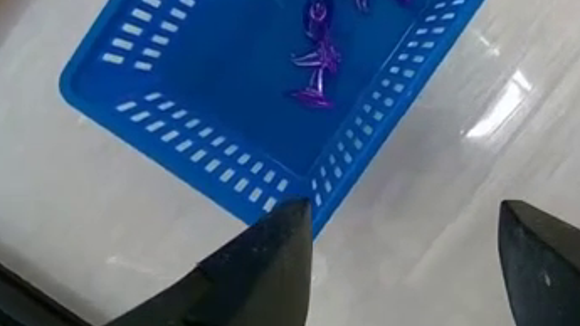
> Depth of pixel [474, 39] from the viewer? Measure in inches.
Roughly 9.8 in.
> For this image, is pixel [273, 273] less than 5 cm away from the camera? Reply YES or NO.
NO
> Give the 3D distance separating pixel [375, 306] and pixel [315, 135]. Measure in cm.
It comes to 9.1 cm.
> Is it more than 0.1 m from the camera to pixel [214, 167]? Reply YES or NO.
YES
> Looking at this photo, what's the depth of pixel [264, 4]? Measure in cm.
That's 25.1 cm.
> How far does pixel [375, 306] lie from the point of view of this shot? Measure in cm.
It's roughly 27.2 cm from the lens.
